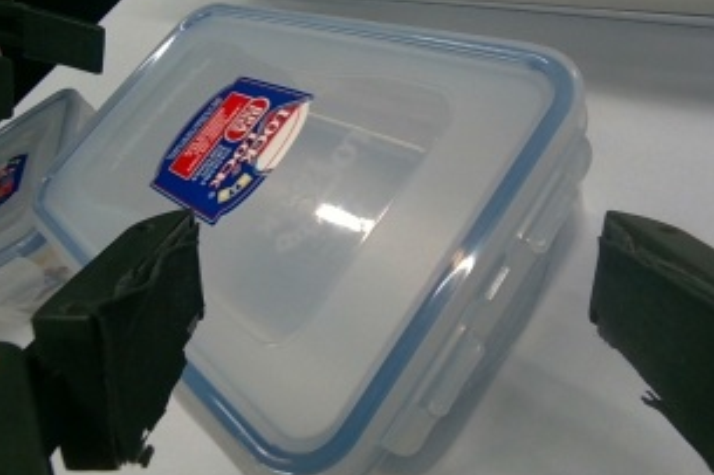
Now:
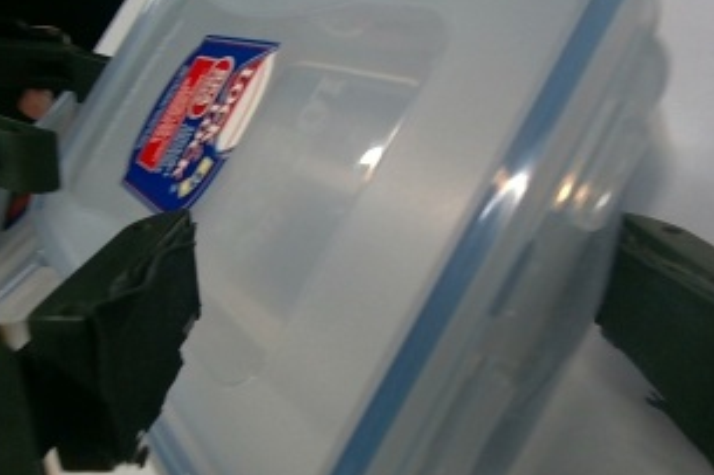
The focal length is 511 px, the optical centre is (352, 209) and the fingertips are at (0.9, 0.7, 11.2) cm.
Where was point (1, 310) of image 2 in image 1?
out of view
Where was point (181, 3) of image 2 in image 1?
[208, 44]
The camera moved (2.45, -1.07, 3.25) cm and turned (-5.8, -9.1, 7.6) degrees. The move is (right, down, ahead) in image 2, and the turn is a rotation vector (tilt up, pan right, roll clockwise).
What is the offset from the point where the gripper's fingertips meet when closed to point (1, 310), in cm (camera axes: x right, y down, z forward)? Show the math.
In image 1: out of view, so can't triangulate
Depth by eye: about 23.5 cm
Right of the camera: about -16.3 cm
Down from the camera: about 4.7 cm
From the fingertips = (right, down, depth) - fingertips = (-16.3, 4.7, 23.5) - (0.9, 0.7, 11.2) = (-17.2, 4.0, 12.3) cm
Would closing now pinch that exact spot? no
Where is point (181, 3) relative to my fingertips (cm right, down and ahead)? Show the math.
In image 1: (208, 44)
Lens distortion: small
With the camera's turn undone = (208, 44) rotated by (5.8, 9.1, -7.6) degrees = (265, 7)
Parallax in x = 265 - 181 = 84 px
Pixels from centre = 265 - 352 = -87 px
Depth = (focal length * move right - pixels from centre * move ahead) / parallax = (511 * 2.45 - (-87) * 3.25) / 84 = (1251.95 - (-282.75)) / 84 = 1534.7 / 84 = 18.3 cm
Right of the camera = (x - centre x) * depth / focal length = (181 - 352) * 18.3 / 511 = -6.1 cm
Down from the camera = (y - centre y) * depth / focal length = (3 - 209) * 18.3 / 511 = -7.4 cm
From the fingertips = (right, down, depth) - fingertips = (-6.1, -7.4, 18.3) - (0.9, 0.7, 11.2) = (-7.0, -8.1, 7.1) cm
Would closing now pinch that exact spot? no
